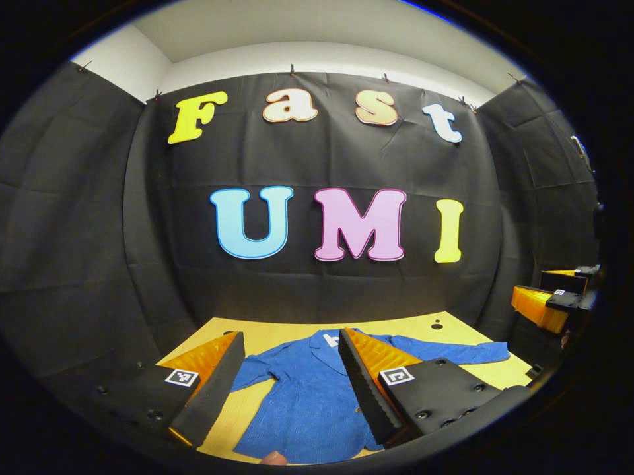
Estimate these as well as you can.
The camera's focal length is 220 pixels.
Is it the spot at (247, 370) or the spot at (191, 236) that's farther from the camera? the spot at (191, 236)
